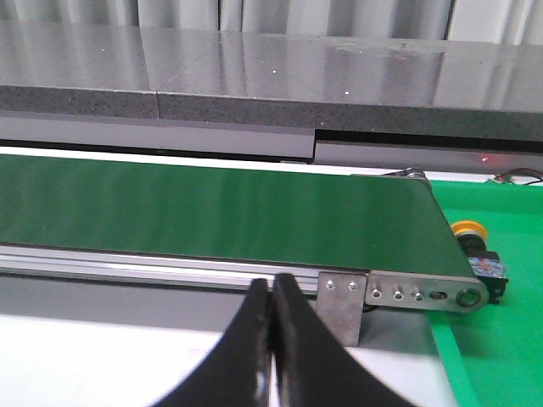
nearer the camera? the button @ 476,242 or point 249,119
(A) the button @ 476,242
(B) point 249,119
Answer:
A
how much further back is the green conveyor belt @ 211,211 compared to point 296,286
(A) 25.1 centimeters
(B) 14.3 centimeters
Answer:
A
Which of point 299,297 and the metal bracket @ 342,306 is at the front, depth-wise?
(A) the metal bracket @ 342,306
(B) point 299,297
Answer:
B
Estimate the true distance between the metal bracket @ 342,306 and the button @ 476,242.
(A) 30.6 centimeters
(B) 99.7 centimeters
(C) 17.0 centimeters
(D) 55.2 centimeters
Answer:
C
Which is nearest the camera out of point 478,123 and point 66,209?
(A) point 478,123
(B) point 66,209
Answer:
B
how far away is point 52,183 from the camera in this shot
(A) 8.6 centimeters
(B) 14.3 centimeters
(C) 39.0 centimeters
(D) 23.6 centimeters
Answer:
C
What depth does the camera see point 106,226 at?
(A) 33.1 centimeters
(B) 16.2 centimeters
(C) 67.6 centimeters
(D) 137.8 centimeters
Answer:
A
